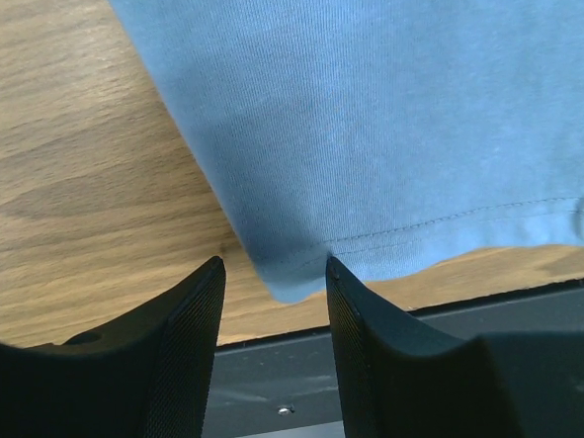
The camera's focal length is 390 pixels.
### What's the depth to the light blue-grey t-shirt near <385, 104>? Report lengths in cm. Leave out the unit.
10.8

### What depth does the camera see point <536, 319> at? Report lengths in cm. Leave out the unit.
21.2

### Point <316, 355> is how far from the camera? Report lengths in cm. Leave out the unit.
22.1

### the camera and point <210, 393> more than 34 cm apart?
no

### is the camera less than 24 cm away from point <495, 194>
yes

